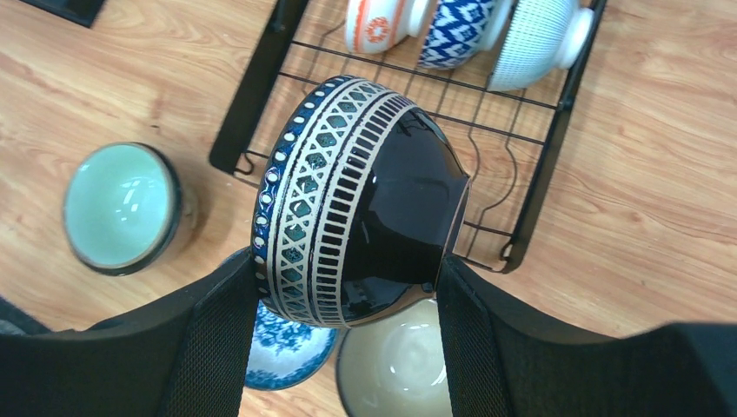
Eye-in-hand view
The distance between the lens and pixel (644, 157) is 34.4 cm.
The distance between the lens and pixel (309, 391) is 36.3 cm.
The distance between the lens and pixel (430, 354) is 33.3 cm.
